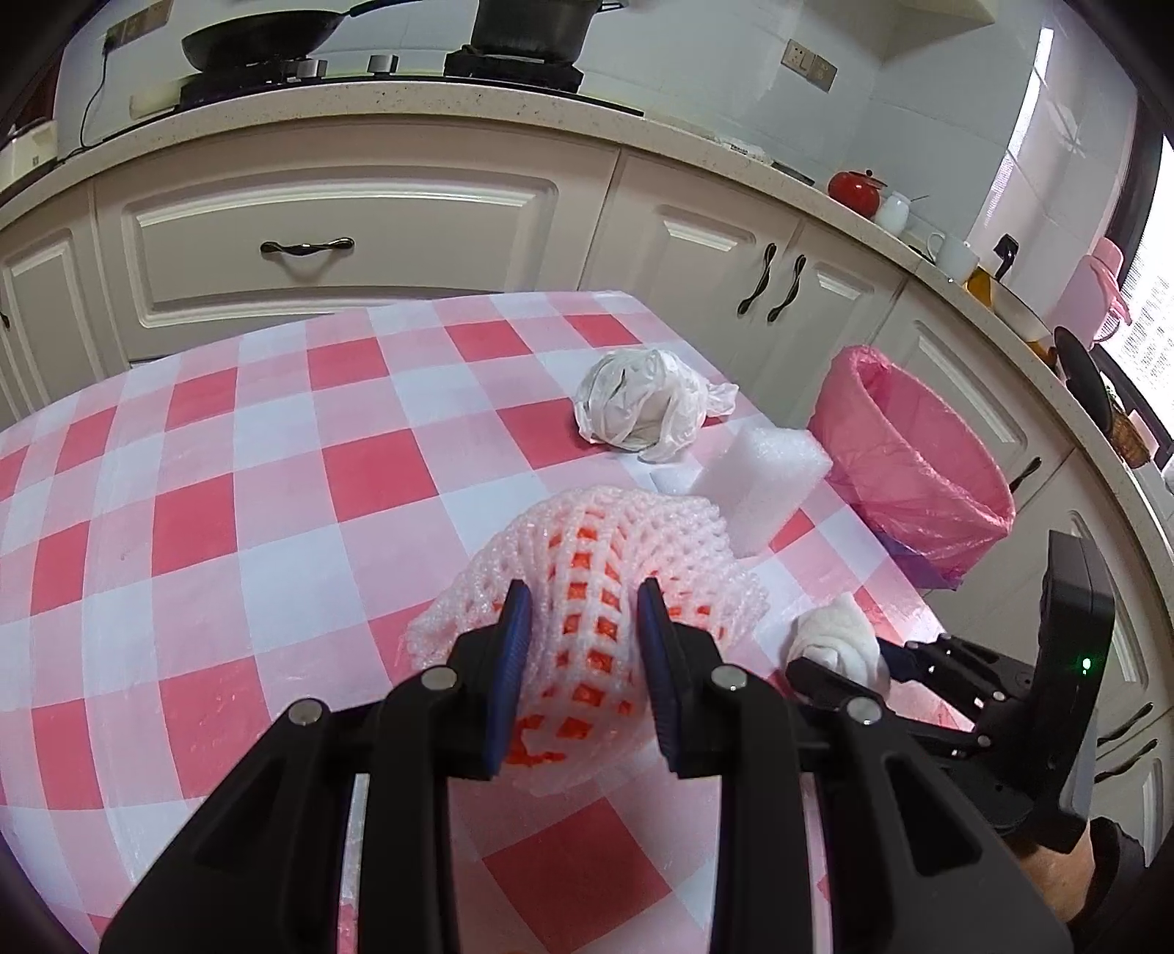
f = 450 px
the white plastic bag located at column 642, row 398, width
a) 78 mm b) 168 mm
a

the depth at the white plastic bag located at column 642, row 398?
a) 146 mm b) 250 mm c) 428 mm d) 85 mm
b

Now find how far the pink-lined trash bin located at column 910, row 468 is from the white plastic bag located at column 642, row 398.
a) 21 mm b) 46 mm c) 101 mm d) 220 mm
d

